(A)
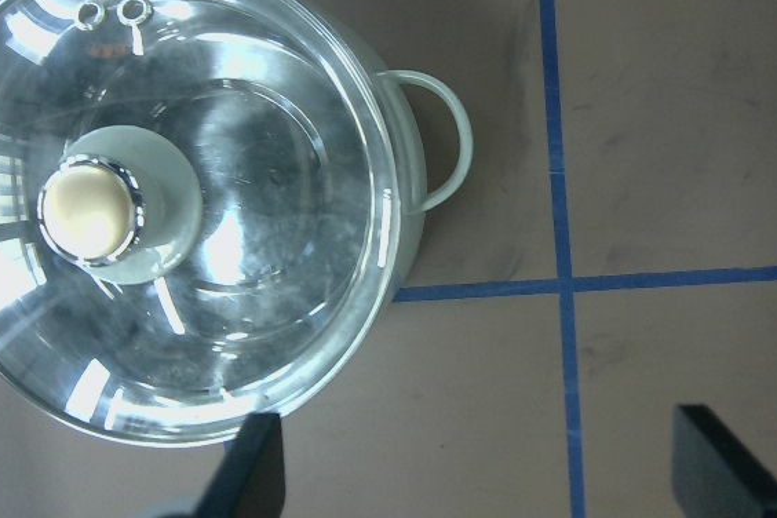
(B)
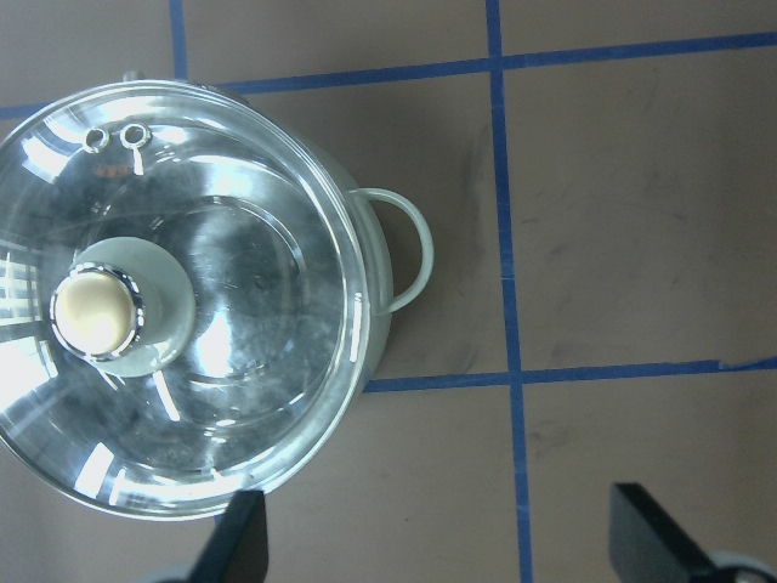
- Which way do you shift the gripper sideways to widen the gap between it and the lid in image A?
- Right.
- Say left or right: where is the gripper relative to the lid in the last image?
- Right.
